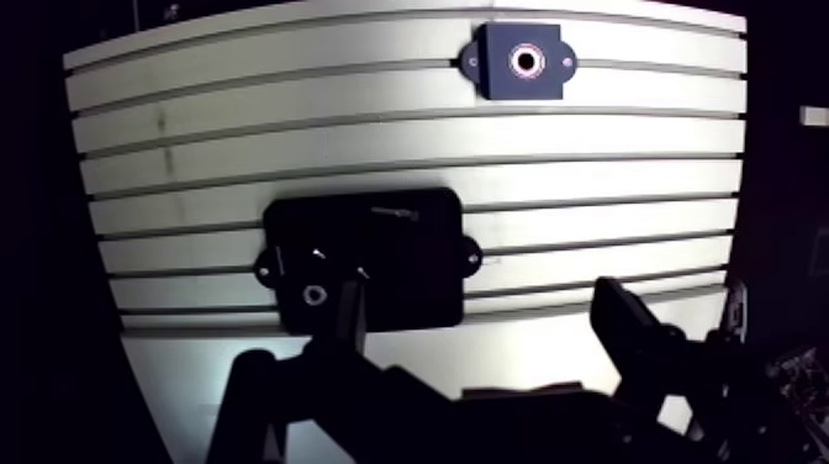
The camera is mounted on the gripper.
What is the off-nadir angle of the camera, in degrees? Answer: 19
